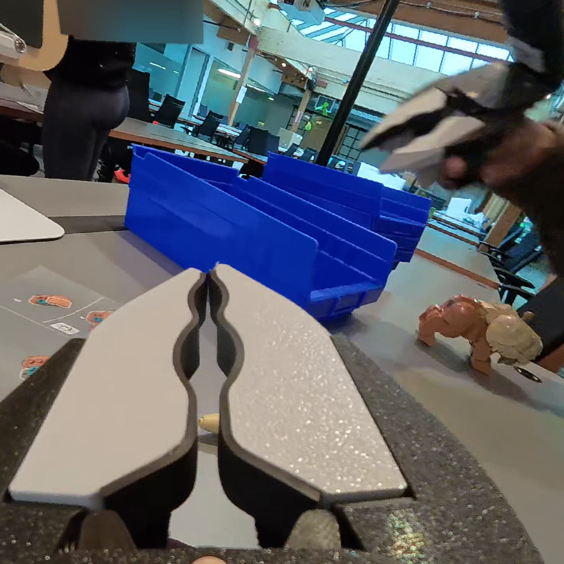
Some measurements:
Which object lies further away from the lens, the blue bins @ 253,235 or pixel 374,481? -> the blue bins @ 253,235
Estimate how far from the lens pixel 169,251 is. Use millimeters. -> 479 millimeters
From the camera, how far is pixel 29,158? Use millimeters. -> 2021 millimeters
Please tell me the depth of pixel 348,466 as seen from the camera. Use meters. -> 0.069 meters
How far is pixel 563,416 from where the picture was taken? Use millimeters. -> 531 millimeters
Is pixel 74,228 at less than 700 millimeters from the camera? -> yes
